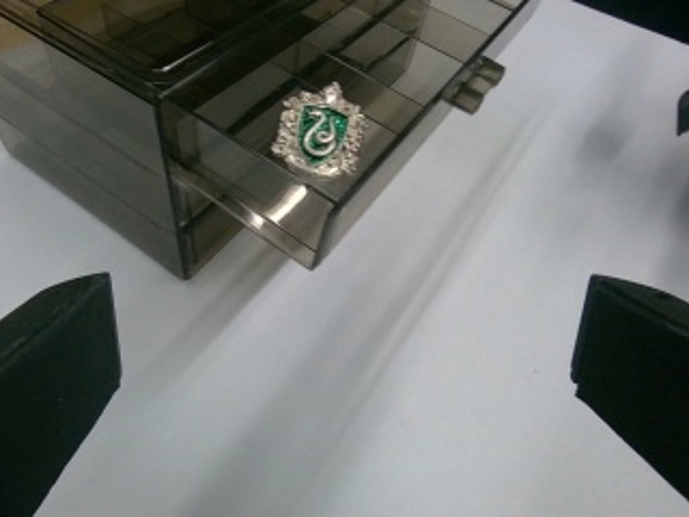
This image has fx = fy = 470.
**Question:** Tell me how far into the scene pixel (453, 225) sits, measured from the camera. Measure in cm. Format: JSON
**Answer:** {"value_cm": 27.9}

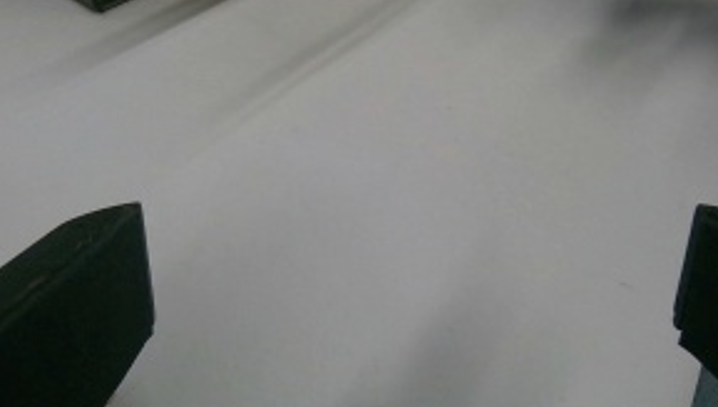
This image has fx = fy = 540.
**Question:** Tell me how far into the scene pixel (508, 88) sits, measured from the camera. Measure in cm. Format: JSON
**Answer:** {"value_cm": 27.3}

